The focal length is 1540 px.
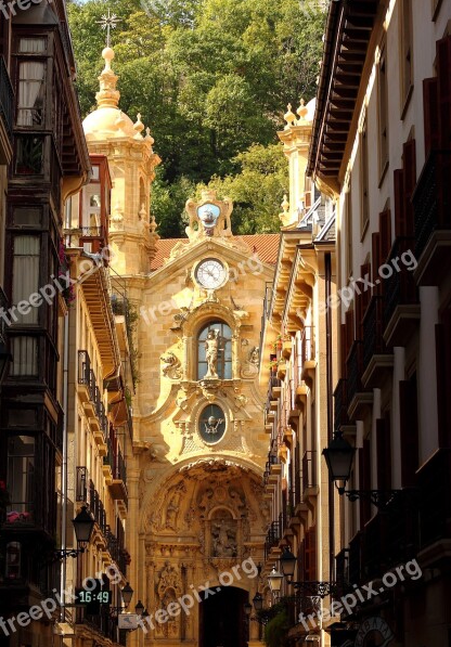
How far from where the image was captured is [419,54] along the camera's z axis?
19.6 meters

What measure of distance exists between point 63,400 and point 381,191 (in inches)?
746

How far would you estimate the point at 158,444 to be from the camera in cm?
7631

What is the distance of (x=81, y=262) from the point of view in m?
42.6

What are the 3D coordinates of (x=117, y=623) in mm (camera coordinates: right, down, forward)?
(-3816, 10623, 54379)

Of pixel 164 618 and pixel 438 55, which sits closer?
pixel 438 55

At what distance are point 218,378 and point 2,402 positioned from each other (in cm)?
4863

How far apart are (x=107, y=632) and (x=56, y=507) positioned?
797 inches

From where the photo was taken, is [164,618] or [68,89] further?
[164,618]

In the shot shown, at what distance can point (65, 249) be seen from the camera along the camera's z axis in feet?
132

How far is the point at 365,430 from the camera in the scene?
25188 mm

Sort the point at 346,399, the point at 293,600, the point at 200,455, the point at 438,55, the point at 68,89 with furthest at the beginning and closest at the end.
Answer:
the point at 200,455, the point at 293,600, the point at 68,89, the point at 346,399, the point at 438,55

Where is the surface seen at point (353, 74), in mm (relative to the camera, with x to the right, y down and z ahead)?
(2221, -4311, 26577)

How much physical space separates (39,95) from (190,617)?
52.3 meters

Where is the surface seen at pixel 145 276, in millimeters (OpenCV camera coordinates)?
(-4069, -2381, 78499)

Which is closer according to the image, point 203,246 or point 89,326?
point 89,326

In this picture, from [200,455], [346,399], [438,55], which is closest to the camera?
[438,55]

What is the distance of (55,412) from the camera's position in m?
30.8

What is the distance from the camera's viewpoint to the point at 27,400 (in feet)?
92.2

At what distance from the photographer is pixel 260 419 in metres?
76.1

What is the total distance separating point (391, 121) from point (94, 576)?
29.4 meters

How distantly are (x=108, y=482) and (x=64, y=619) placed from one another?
18.6 m

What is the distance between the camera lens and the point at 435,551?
594 inches
